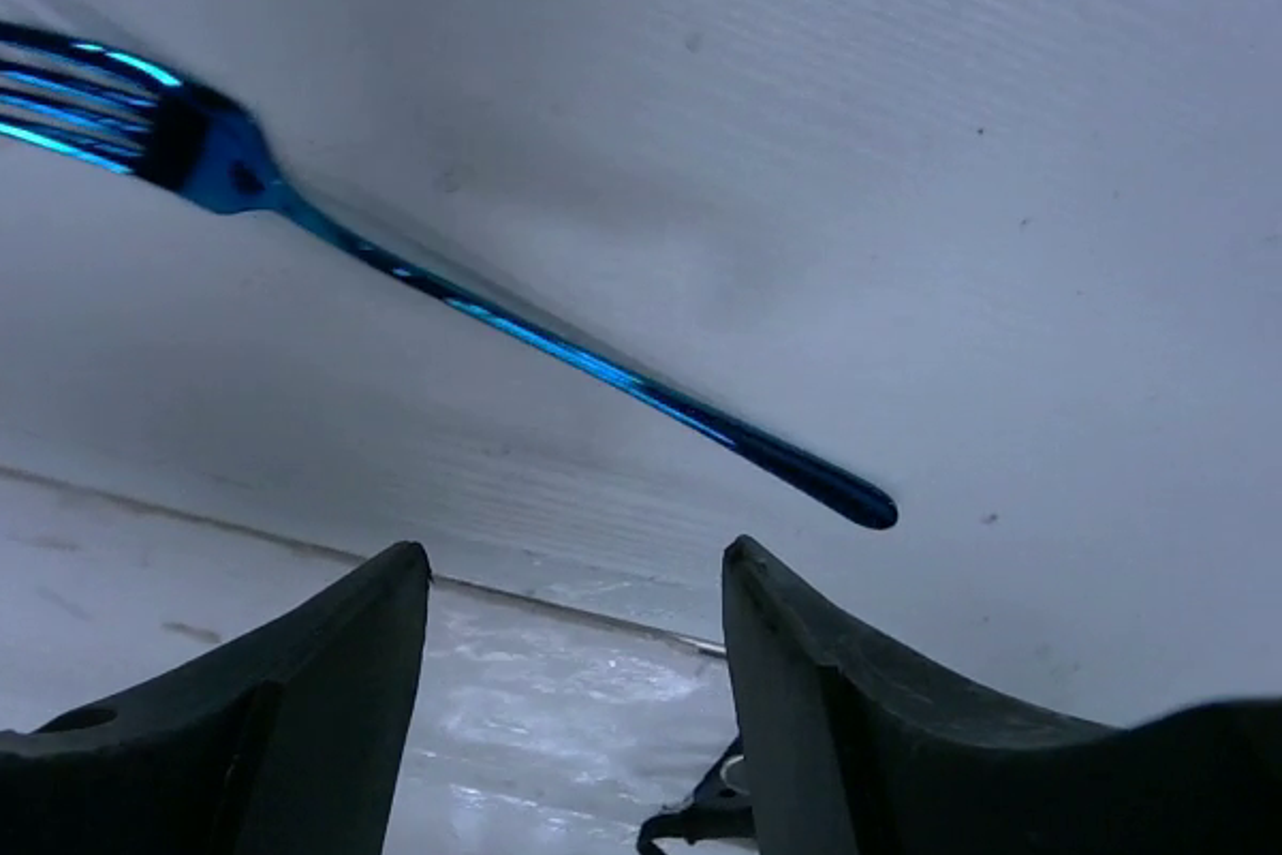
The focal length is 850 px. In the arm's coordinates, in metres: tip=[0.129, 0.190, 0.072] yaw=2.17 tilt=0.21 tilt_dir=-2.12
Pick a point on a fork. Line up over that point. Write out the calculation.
Fork: pixel (101, 105)
Spot straight below the gripper: (597, 387)
Offset right in the image ≈ -0.087 m
Offset up in the image ≈ 0.063 m
Image right, in the arm's axes = (cos(yaw), sin(yaw)) = (cos(2.17), sin(2.17)) = (-0.564, 0.826)
Image up, in the arm's axes = (-sin(yaw), cos(yaw)) = (-0.826, -0.564)
Move = offset right * image right + offset up * image up = -0.087 * (-0.564, 0.826) + 0.063 * (-0.826, -0.564) = (-0.003, -0.107) m
Goal = tip + move = (0.129, 0.190) + (-0.003, -0.107) = (0.126, 0.083) m
Distance to move = sqrt((-0.003)^2 + (-0.107)^2) = 0.107 m
Lined up before the move (within 0.02 m)? 0.107 >= 0.02, so no
